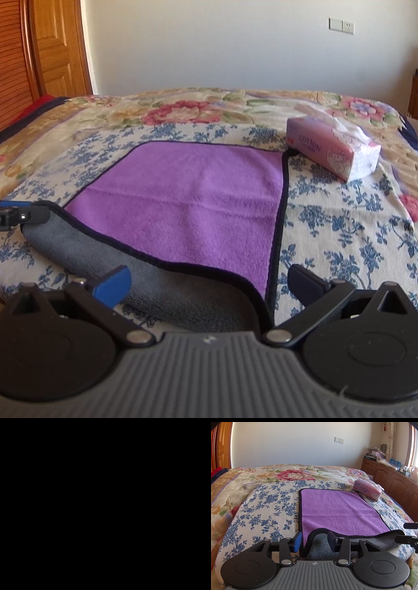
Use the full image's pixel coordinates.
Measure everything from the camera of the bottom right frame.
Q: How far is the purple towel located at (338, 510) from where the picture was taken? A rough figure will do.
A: 297 millimetres.
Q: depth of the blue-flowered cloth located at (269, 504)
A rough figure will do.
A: 283 millimetres.
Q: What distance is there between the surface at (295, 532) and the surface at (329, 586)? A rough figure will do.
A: 179 millimetres.
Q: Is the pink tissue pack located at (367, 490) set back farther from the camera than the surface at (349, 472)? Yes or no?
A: No.
